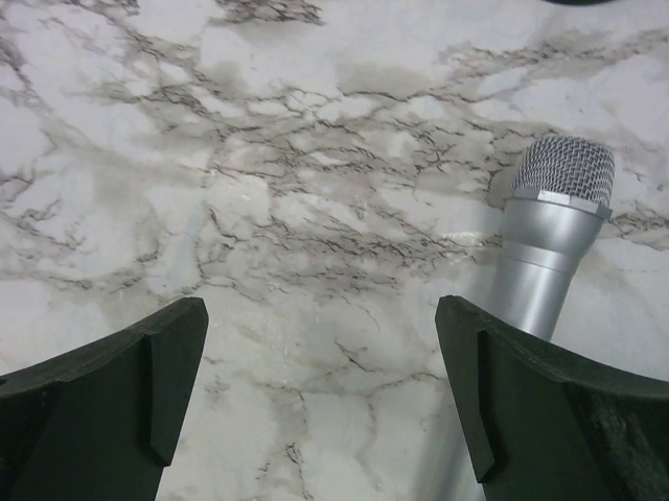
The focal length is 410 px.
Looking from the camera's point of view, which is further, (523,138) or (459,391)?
(523,138)

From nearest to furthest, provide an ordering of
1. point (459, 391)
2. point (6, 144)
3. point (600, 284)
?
1. point (459, 391)
2. point (600, 284)
3. point (6, 144)

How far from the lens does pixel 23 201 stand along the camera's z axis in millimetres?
273

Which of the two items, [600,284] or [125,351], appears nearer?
[125,351]

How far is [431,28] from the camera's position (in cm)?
23.8

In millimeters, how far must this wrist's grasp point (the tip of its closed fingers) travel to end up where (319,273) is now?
97

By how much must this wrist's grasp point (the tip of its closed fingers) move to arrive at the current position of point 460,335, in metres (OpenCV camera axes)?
(0.043, 0.005, -0.026)

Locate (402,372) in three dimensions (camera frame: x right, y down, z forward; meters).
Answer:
(0.038, 0.070, 0.239)

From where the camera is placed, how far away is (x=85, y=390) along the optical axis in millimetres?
78

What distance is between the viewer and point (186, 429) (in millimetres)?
257

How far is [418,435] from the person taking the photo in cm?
23.8

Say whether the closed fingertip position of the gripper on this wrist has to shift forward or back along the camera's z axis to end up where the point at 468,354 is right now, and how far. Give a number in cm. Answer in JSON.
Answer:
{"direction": "back", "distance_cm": 3.4}

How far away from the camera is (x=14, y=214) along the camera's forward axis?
0.898 ft

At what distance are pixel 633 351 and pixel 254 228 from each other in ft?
0.743

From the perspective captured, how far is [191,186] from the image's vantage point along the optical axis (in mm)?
257

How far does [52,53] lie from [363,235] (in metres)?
0.240

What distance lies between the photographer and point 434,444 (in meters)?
0.237

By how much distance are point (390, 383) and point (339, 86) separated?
0.179 m

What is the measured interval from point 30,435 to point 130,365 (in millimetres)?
30

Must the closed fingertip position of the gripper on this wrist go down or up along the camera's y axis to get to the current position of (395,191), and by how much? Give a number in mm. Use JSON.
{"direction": "up", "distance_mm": 55}

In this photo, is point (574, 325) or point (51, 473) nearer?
point (51, 473)

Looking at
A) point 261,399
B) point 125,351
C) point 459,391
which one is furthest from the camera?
point 261,399

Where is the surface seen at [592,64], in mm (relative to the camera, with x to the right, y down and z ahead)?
(142, -105, 226)

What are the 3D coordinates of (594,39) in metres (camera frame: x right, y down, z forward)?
(0.143, -0.119, 0.226)

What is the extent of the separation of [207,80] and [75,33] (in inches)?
3.92

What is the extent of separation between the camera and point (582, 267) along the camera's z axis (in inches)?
8.91

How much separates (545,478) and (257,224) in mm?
205
